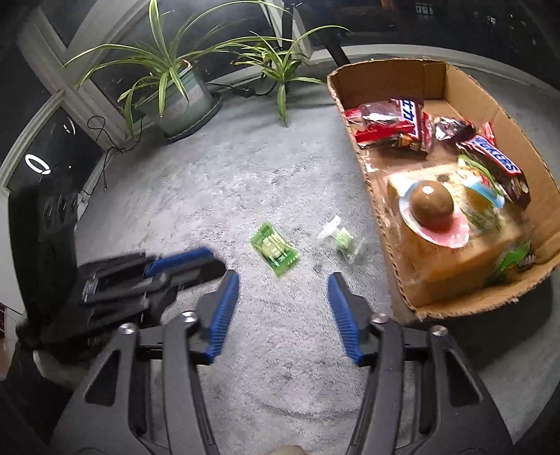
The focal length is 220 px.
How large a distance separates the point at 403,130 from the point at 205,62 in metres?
0.503

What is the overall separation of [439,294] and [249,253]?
0.164 metres

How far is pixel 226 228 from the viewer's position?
8.74 inches

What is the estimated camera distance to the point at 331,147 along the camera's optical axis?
0.227 m

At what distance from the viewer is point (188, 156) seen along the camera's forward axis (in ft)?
1.078

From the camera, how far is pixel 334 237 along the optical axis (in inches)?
6.90

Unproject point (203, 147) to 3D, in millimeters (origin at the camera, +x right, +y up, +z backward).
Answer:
(-128, 124, -324)

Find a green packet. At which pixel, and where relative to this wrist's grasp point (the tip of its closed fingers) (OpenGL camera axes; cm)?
(275, 249), offset (-0.6, 1.3, -5.7)

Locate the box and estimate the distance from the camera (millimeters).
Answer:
(378, 217), 106 millimeters

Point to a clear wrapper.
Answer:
[341,240]

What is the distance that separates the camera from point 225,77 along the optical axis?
435mm

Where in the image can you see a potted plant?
(175, 88)

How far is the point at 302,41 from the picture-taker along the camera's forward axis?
316 millimetres

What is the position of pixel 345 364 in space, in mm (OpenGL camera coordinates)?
(46, -102, -125)

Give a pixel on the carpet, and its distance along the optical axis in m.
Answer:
(245,182), 0.245 m

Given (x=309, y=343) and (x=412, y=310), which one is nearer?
(x=412, y=310)

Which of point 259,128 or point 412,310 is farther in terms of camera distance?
point 259,128

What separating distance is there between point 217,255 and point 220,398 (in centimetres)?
14.2

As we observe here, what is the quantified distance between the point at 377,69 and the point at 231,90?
340mm

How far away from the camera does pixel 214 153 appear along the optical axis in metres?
0.301

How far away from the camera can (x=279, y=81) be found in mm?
261

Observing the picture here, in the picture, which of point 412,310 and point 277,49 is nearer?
point 412,310
